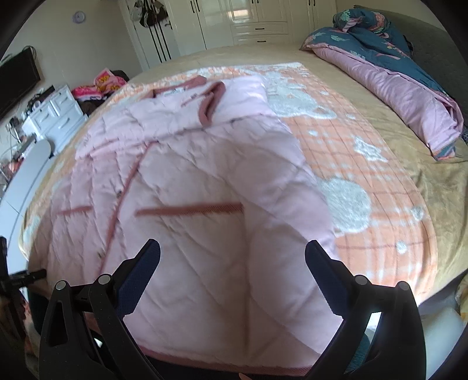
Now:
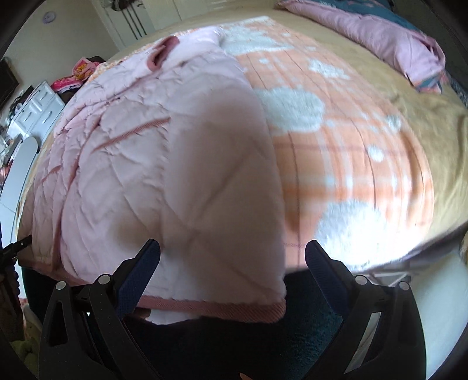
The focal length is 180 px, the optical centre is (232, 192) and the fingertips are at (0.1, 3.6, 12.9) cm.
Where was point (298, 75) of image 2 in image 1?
[346, 158]
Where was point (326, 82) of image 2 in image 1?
[369, 169]
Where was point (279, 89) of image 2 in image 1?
[334, 179]
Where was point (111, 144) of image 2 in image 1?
[169, 215]
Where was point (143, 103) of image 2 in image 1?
[197, 165]
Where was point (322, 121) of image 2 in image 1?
[369, 220]
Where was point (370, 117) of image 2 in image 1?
[401, 210]
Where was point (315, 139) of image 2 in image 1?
[363, 240]
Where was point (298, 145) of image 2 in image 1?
[351, 247]
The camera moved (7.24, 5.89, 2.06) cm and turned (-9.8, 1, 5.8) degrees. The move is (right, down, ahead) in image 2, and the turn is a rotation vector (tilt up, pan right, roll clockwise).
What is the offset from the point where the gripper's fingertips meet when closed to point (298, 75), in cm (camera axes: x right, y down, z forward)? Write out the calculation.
Match in image 1: (346, 158)
Lens distortion: too large to triangulate
Estimated depth ≈ 20.5 cm
Right of the camera ≈ 9.4 cm
Down from the camera ≈ -16.7 cm
From the fingertips = (right, down, depth) - fingertips = (9.4, -16.7, 20.5) - (0.1, 3.6, 12.9) = (9.3, -20.3, 7.6) cm
Between the fingers? no
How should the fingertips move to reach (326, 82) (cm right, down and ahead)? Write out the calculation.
Match in image 1: (369, 169)
Lens distortion: too large to triangulate
Estimated depth ≈ 18.9 cm
Right of the camera ≈ 12.9 cm
Down from the camera ≈ -15.2 cm
From the fingertips = (right, down, depth) - fingertips = (12.9, -15.2, 18.9) - (0.1, 3.6, 12.9) = (12.8, -18.8, 6.0) cm
Between the fingers? no
